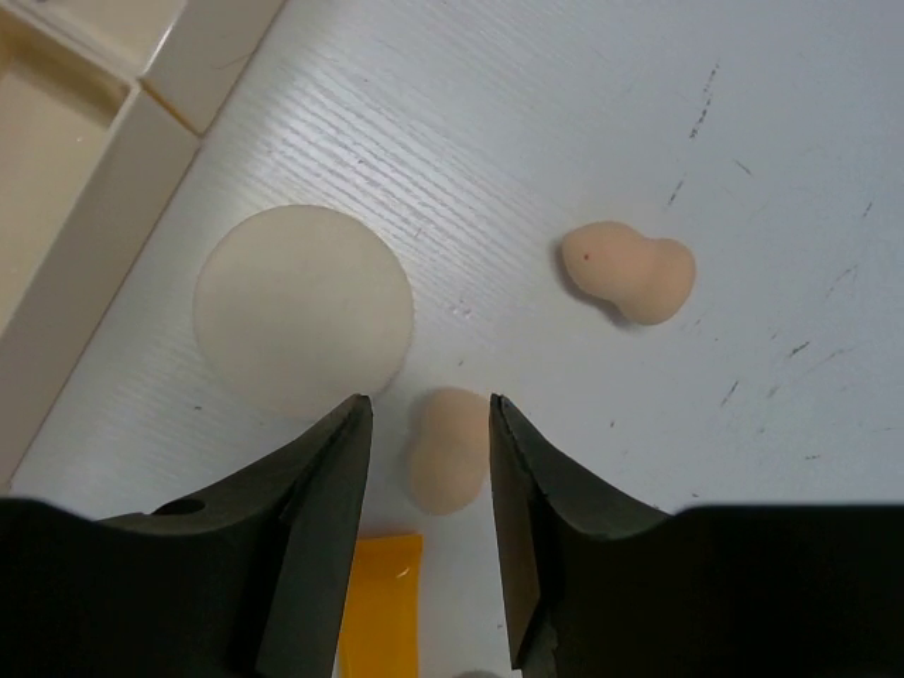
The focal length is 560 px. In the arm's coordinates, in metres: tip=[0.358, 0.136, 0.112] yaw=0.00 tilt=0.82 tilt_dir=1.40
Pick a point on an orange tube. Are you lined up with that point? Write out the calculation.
Orange tube: at (377, 641)
Where the gripper would land if lowered straight down: (399, 367)
Offset right in the image ≈ -0.010 m
Offset up in the image ≈ -0.125 m
Image right, in the arm's axes = (cos(yaw), sin(yaw)) = (cos(0.00), sin(0.00)) = (1.000, 0.000)
Image up, in the arm's axes = (-sin(yaw), cos(yaw)) = (0.000, 1.000)
Move = offset right × image right + offset up × image up = -0.010 × (1.000, 0.000) + (-0.125) × (0.000, 1.000) = (-0.010, -0.125) m
Goal = tip + move = (0.358, 0.136) + (-0.010, -0.125) = (0.348, 0.011) m
Distance to move = √((-0.010)² + (-0.125)²) = 0.125 m
Lined up (within 0.02 m)? 0.125 ≥ 0.02, so no
